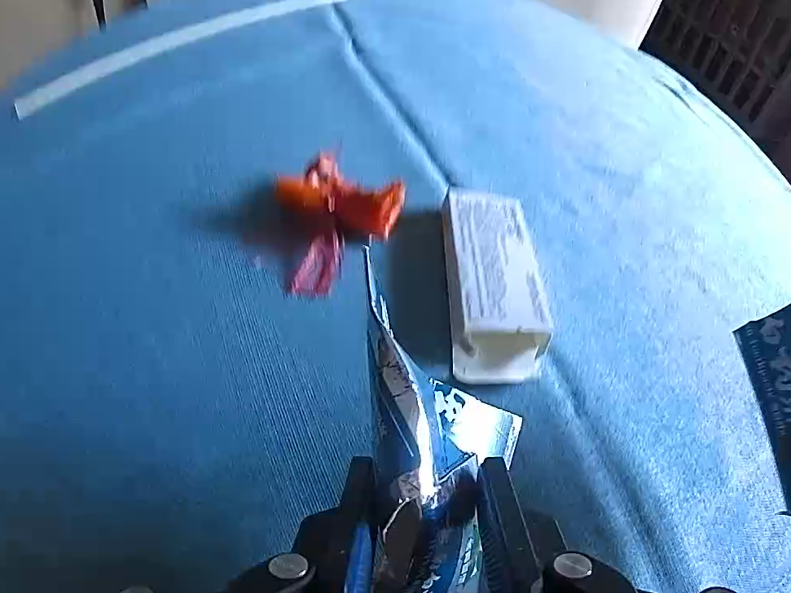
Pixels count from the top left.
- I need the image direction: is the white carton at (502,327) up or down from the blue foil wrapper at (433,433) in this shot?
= up
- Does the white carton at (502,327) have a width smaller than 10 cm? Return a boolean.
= True
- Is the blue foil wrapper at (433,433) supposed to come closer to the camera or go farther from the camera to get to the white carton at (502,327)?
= farther
